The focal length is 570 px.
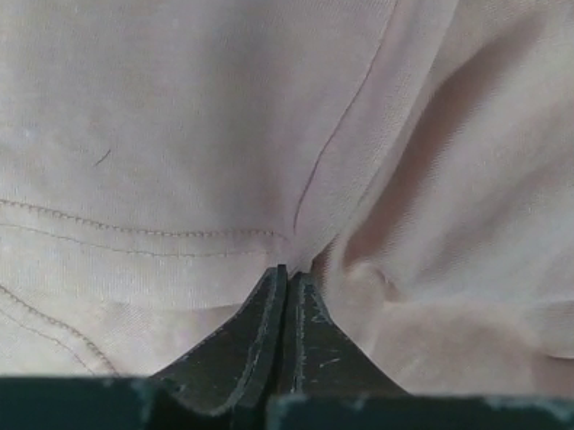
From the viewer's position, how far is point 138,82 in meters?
0.144

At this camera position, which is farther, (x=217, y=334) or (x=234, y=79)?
(x=234, y=79)

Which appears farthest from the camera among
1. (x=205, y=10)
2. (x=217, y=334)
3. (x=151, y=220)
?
(x=151, y=220)

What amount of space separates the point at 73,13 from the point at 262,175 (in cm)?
6.1

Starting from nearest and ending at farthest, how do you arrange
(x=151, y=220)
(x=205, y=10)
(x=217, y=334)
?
(x=217, y=334) → (x=205, y=10) → (x=151, y=220)

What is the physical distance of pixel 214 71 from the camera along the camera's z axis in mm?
145

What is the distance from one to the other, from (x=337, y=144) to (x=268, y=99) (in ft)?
0.072

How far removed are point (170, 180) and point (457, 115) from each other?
0.078 metres

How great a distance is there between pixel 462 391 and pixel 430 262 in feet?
0.185

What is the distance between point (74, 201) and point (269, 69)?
0.207 ft

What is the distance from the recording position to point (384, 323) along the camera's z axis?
18.3 cm

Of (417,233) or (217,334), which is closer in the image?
(217,334)

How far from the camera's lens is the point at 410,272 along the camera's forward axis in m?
0.162

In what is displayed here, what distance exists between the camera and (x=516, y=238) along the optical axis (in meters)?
0.158

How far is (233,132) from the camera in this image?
152 millimetres

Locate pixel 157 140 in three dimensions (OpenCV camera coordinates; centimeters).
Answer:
(-3.4, -2.0, 15.1)

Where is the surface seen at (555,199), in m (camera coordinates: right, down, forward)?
(0.075, -0.004, 0.154)

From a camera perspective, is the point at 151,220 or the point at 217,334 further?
the point at 151,220

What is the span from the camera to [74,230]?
15.8cm

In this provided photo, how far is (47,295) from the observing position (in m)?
0.171

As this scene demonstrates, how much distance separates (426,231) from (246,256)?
52 millimetres

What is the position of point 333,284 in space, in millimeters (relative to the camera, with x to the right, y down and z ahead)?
(14, 20, 166)

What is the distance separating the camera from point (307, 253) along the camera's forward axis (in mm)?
164
